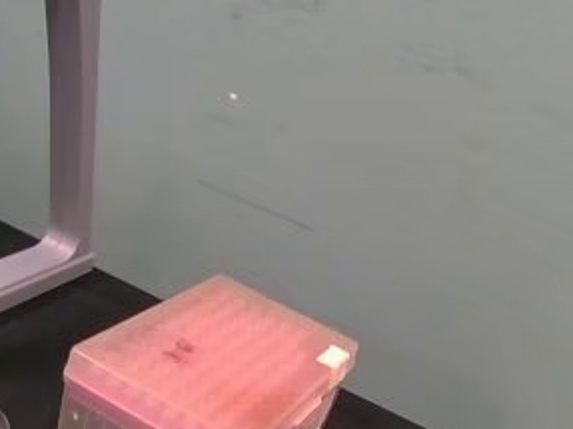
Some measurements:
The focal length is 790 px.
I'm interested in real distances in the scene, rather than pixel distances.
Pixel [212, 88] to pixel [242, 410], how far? Roughly 47.4 cm.
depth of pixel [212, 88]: Roughly 73.1 cm.
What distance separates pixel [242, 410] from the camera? Roughly 29.9 cm.
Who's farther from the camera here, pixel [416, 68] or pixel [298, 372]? Pixel [416, 68].
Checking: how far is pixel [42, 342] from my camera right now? Roughly 39.4 cm.
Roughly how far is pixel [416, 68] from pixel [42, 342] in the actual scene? Roughly 39.4 cm.
